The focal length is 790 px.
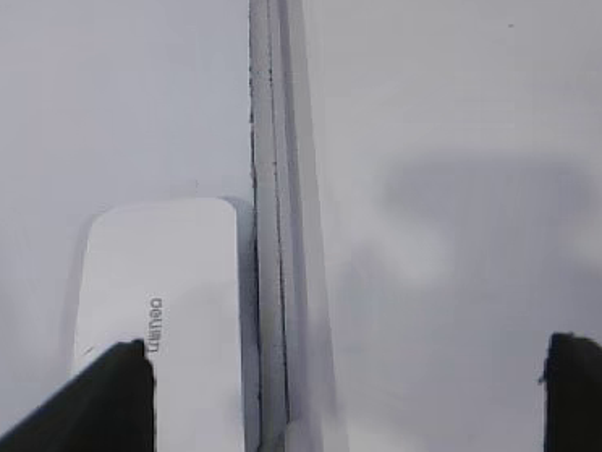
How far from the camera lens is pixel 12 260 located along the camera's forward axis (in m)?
0.371

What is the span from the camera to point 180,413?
28.4cm

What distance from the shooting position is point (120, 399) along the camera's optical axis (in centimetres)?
10.5

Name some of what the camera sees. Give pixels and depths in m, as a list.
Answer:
- board (141,59): 0.446 m

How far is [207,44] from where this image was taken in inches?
17.66

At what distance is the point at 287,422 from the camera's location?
1.022 ft

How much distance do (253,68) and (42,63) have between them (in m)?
0.116

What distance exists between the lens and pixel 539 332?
13.38 inches

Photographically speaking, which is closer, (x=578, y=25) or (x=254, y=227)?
(x=254, y=227)

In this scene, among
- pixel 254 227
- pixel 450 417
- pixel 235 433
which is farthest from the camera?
pixel 254 227

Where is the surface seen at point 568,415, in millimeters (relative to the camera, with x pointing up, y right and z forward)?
(-26, 37, 107)

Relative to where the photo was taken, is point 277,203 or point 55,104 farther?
point 55,104

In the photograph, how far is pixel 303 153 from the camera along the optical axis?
0.410 m

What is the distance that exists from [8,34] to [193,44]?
4.24 inches

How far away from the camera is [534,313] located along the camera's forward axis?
346mm

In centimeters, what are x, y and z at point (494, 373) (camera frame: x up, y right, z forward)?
(-6.2, 8.1, 33.0)

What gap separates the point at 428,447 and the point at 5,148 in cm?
25.6

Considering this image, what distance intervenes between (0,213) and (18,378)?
0.090 metres
